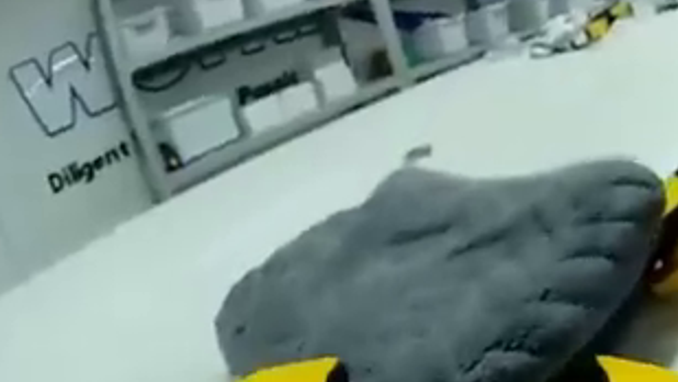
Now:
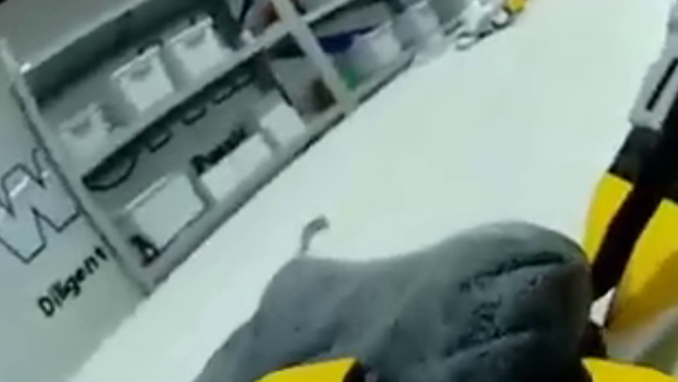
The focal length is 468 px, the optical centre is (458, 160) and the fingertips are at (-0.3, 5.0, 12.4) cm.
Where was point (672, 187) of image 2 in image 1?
out of view
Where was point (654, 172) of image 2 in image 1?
out of view
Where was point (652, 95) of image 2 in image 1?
out of view
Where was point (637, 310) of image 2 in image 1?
out of view
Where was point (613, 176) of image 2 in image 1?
out of view
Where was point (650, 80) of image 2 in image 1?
out of view
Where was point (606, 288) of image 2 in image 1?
[666, 247]
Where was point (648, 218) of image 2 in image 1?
out of view
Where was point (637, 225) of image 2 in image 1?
out of view
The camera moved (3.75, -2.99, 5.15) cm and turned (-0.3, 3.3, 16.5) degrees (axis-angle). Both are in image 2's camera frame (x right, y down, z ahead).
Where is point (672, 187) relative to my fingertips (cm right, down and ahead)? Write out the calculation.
Same point in image 1: out of view, so can't triangulate
Depth by eye ≈ 14.1 cm
Right of the camera ≈ 7.0 cm
Down from the camera ≈ 0.9 cm
From the fingertips = (right, down, depth) - fingertips = (7.0, 0.9, 14.1) - (-0.3, 5.0, 12.4) = (7.3, -4.1, 1.7) cm
Between the fingers? no
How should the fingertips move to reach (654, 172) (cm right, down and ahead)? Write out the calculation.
Same point in image 1: out of view, so can't triangulate
Depth by eye ≈ 15.7 cm
Right of the camera ≈ 7.1 cm
Down from the camera ≈ 0.4 cm
From the fingertips = (right, down, depth) - fingertips = (7.1, 0.4, 15.7) - (-0.3, 5.0, 12.4) = (7.4, -4.6, 3.3) cm
Between the fingers? no
